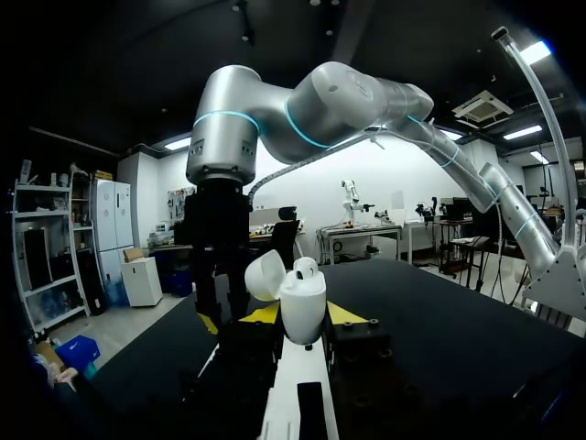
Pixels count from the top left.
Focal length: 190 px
Along the camera's viewing axis, the point at 150,200 is 2740 mm out.
Of the point at 430,300 and the point at 261,198, the one with the larger depth is the point at 261,198.
From where the picture was taken, the point at 272,129 is about 229 mm away.
Between the point at 297,376 and the point at 272,129, the distance is 309 mm.
As the crow flies, the point at 150,200 to the point at 261,198 is 2233 mm.
Of the pair the point at 297,376 and the point at 158,322, the one farther out is the point at 158,322.
From where the picture was taken, the point at 302,222 is about 3074 mm away.
